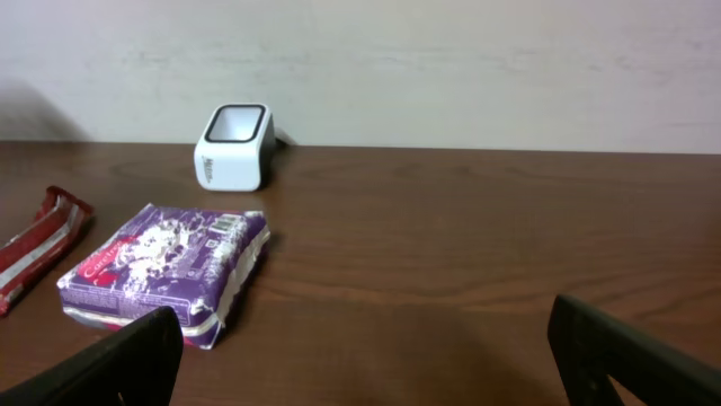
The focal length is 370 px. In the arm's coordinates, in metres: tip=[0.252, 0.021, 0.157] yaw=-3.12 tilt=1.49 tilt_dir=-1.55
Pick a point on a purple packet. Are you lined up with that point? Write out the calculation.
Purple packet: pixel (176, 259)
Spot straight below the gripper: below the picture
Offset right in the picture ~ -0.144 m
Offset up in the picture ~ 0.158 m
Picture right, in the arm's axes = (cos(yaw), sin(yaw)) = (cos(-3.12), sin(-3.12)) = (-1.000, -0.022)
Picture up, in the arm's axes = (-sin(yaw), cos(yaw)) = (0.022, -1.000)
Move = offset right * picture right + offset up * picture up = -0.144 * (-1.000, -0.022) + 0.158 * (0.022, -1.000) = (0.147, -0.155) m
New position = tip + move = (0.252, 0.021) + (0.147, -0.155) = (0.399, -0.134) m
Length of the move = sqrt(0.147**2 + (-0.155)**2) = 0.214 m
Lined up (within 0.02 m)? 0.214 >= 0.02, so no
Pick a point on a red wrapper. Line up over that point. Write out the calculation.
Red wrapper: pixel (36, 247)
Spot straight below the gripper: below the picture
Offset right in the picture ~ -0.319 m
Offset up in the picture ~ 0.221 m
Picture right, in the arm's axes = (cos(yaw), sin(yaw)) = (cos(-3.12), sin(-3.12)) = (-1.000, -0.022)
Picture up, in the arm's axes = (-sin(yaw), cos(yaw)) = (0.022, -1.000)
Move = offset right * picture right + offset up * picture up = -0.319 * (-1.000, -0.022) + 0.221 * (0.022, -1.000) = (0.324, -0.214) m
New position = tip + move = (0.252, 0.021) + (0.324, -0.214) = (0.576, -0.193) m
Length of the move = sqrt(0.324**2 + (-0.214)**2) = 0.388 m
Lined up to begin with (within 0.02 m)? 0.388 >= 0.02, so no
